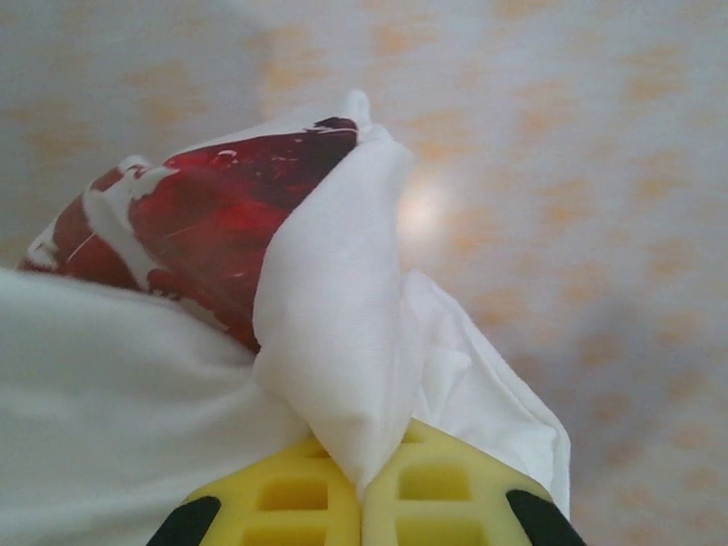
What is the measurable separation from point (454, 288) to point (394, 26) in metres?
0.24

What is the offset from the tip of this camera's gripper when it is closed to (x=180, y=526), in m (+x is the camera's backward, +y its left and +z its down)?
(0.034, 0.025, -0.001)

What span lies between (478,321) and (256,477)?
1.409ft

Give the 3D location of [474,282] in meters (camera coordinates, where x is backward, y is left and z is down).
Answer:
(-0.456, -0.119, 0.009)

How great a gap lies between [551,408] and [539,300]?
6.09 inches

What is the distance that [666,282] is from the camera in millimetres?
486

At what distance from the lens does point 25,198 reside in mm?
365

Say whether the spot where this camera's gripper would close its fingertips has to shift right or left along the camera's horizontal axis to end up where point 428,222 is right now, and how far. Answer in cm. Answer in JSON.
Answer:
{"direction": "right", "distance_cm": 6.5}

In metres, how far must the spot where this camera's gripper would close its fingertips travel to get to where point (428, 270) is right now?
0.36

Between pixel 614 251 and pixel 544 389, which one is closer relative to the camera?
pixel 614 251

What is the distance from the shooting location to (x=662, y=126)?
1.371ft

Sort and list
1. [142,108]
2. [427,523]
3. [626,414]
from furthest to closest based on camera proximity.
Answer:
[626,414] → [142,108] → [427,523]

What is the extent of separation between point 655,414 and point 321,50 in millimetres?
584

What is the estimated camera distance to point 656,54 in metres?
0.39

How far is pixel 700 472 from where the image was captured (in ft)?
2.05

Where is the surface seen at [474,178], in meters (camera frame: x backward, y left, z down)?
(-0.413, -0.108, -0.089)

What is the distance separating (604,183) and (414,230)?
192 mm

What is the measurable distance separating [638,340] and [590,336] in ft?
0.21

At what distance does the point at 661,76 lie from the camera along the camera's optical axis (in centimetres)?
40.1

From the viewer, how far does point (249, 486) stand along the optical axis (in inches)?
2.64

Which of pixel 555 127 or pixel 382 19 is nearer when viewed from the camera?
pixel 382 19

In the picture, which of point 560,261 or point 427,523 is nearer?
point 427,523

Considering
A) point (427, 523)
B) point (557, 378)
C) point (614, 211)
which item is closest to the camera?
point (427, 523)

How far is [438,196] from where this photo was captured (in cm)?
41.5

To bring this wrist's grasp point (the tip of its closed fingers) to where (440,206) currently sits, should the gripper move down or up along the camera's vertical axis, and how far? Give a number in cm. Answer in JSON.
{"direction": "up", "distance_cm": 9.8}

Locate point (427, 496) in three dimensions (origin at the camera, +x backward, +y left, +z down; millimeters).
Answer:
(-72, -11, 36)

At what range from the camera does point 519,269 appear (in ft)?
1.50
